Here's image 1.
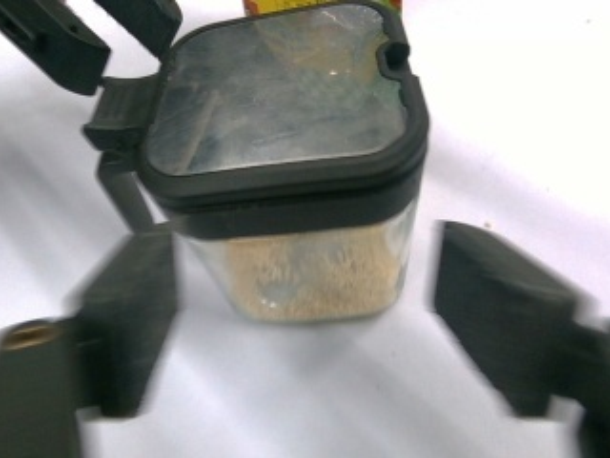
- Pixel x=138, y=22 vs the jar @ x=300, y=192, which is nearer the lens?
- The jar @ x=300, y=192, by the look of it.
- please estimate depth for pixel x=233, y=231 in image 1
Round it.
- That's 4 inches.
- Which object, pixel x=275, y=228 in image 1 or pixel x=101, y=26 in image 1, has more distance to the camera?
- Looks like pixel x=101, y=26 in image 1.
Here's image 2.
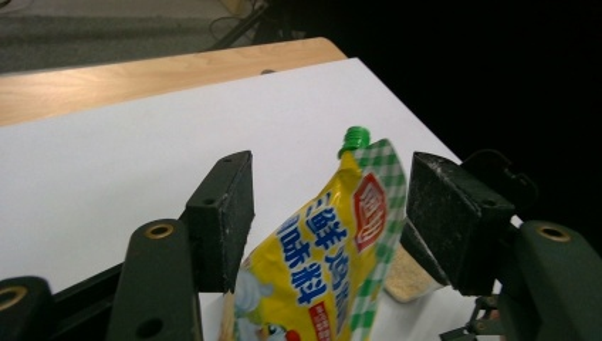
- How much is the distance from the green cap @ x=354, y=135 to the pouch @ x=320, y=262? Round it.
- About 3 inches.
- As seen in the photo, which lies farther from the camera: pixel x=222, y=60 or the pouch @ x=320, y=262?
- Pixel x=222, y=60 is the more distant one.
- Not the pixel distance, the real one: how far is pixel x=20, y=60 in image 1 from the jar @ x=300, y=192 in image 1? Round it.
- 13 inches
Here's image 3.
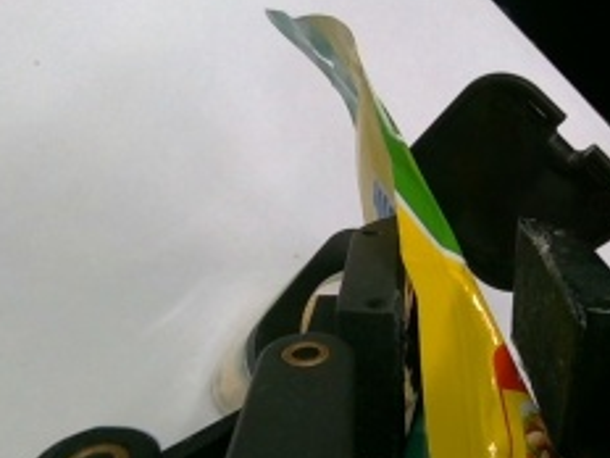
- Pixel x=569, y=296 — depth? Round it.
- It's roughly 3 inches from the lens.
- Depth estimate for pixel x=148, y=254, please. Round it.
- I'd say 11 inches.
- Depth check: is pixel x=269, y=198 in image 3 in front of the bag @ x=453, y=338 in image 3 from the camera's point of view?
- no
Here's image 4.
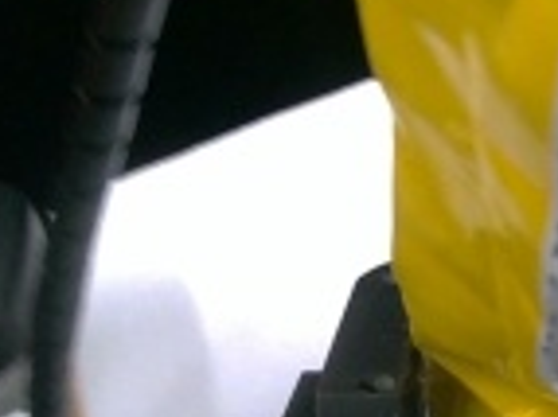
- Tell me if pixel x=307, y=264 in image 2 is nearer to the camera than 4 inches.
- no
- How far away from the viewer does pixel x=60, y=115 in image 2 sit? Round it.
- 12 inches or so.
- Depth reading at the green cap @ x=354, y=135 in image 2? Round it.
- 7 inches, roughly.
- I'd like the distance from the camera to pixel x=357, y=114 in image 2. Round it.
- Looks like 21 inches.
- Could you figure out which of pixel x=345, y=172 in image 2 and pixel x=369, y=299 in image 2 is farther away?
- Pixel x=345, y=172 in image 2 lies farther out.
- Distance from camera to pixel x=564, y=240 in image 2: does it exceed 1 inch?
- yes
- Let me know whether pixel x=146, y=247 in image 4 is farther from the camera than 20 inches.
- no
